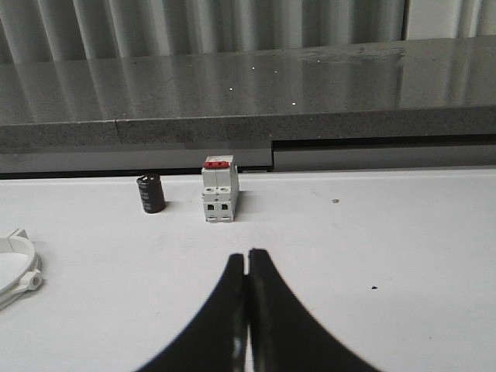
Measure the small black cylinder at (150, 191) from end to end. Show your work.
Physical size ≈ 5.2 cm
Edges: (147, 174), (155, 213)
Apparent size = √((155 - 147)² + (213 - 174)²) = 40 px
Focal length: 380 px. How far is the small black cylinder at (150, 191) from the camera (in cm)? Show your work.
Distance from the camera = focal length × physical size / apparent size = 380 × 5.2 / 40 = 49.4 cm
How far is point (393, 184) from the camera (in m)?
0.530
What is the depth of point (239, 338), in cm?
7.1
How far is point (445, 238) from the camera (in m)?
0.417
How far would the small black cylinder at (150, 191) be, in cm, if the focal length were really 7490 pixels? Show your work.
Distance from the camera = focal length × physical size / apparent size = 7490 × 5.2 / 40 = 973.7 cm
